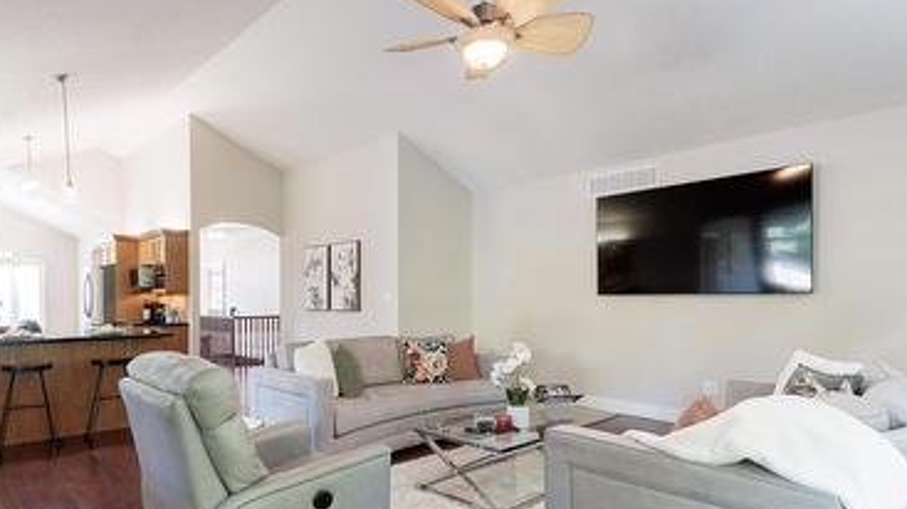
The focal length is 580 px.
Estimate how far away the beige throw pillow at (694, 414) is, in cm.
229.0
